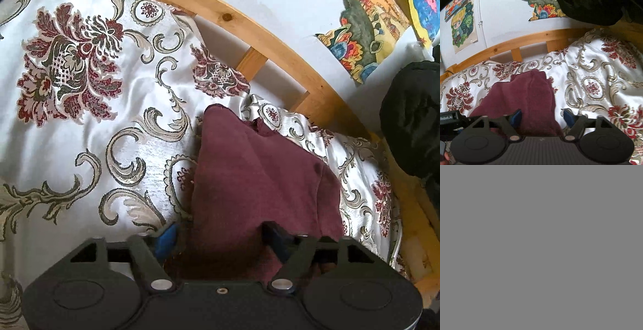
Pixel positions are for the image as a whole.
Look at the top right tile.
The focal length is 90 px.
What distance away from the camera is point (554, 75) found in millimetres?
292

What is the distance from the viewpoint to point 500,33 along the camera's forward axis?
0.45m

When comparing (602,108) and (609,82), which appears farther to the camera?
(609,82)

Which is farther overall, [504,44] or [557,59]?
[504,44]

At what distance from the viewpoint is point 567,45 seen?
1.474 feet

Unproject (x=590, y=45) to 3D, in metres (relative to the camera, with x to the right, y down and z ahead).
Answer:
(0.186, -0.168, 0.306)

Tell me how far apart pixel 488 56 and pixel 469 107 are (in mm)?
302

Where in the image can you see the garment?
[526,96]

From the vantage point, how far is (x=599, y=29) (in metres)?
0.30

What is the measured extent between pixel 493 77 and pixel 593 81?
0.42 metres

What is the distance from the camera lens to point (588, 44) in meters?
0.32

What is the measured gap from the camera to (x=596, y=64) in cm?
25.8

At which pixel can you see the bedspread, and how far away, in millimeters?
(598,82), 233 millimeters

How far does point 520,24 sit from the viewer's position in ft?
1.44

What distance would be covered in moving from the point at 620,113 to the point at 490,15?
745 millimetres

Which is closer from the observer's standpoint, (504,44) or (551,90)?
(551,90)

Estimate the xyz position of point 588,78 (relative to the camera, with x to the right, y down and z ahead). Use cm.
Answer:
(13.4, -2.7, 25.3)

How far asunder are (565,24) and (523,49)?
0.951 feet

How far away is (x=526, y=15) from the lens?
1.363 ft
